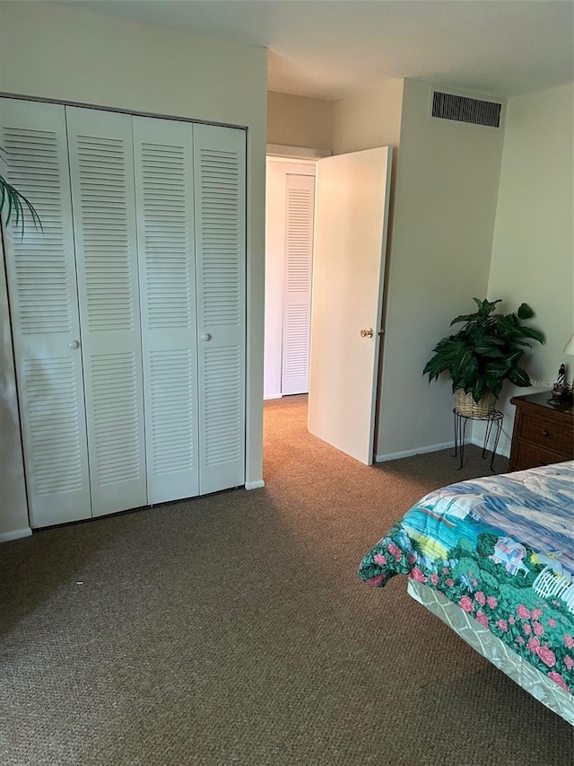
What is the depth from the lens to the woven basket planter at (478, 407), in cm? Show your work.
Edge pixels: (453, 401), (495, 406)
Physical span across the view ~ 28.6 cm
Span in the image = sqrt((495 - 453)**2 + (406 - 401)**2) = 42 px
Focal length ~ 550 px
Depth = focal length * physical span / span in the image = 550 * 28.6 / 42 = 374.5 cm
